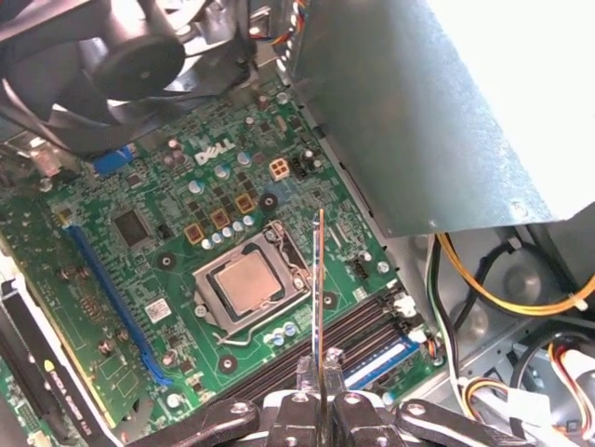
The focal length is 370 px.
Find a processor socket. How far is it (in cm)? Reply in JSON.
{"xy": [248, 284], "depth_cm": 23.1}
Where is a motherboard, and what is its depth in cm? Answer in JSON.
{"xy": [162, 253], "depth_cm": 23.2}
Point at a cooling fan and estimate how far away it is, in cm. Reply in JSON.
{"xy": [96, 72], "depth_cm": 13.0}
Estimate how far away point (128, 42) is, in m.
0.12
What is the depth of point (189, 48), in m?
0.17
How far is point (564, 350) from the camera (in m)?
0.21
